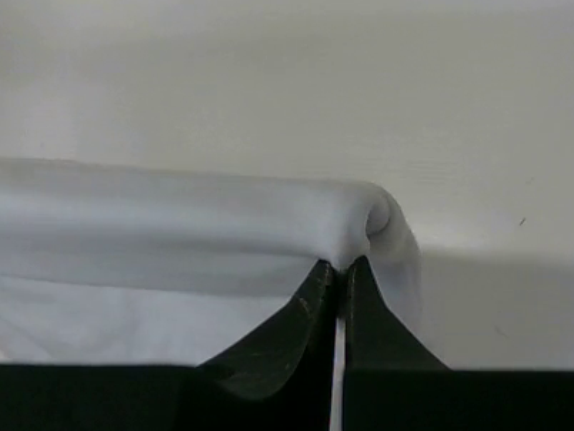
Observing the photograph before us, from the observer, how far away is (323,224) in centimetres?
13.8

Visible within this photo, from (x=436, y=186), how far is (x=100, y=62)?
17.93 inches

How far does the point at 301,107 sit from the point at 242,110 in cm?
7.2

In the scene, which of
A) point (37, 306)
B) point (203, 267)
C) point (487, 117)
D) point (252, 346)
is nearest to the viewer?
point (252, 346)

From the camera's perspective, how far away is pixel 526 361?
44.9 centimetres

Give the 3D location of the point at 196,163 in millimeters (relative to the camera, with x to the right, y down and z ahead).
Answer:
(-97, -57, 632)

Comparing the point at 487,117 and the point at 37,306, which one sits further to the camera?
the point at 487,117

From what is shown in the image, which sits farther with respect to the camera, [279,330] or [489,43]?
[489,43]

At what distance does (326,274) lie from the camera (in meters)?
0.128

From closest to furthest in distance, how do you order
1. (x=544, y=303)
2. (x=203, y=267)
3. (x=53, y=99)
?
(x=203, y=267)
(x=544, y=303)
(x=53, y=99)

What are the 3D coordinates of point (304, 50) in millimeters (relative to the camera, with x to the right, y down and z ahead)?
(19, -173, 587)

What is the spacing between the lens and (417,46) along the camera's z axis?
52.9 cm

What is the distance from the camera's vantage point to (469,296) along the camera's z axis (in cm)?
47.8

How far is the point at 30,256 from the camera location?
8.19 inches

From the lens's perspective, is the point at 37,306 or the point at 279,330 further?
the point at 37,306

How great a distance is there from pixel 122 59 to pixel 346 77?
0.300 m

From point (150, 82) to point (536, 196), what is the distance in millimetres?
454

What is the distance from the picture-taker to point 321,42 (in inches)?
22.77

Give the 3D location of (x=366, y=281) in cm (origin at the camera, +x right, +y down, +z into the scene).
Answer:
(1.7, 1.4, 12.2)

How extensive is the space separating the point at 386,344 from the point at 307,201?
61 millimetres

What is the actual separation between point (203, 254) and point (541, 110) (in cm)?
40.4

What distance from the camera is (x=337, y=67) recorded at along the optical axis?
0.566 m

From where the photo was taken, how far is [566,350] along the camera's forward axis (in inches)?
17.17
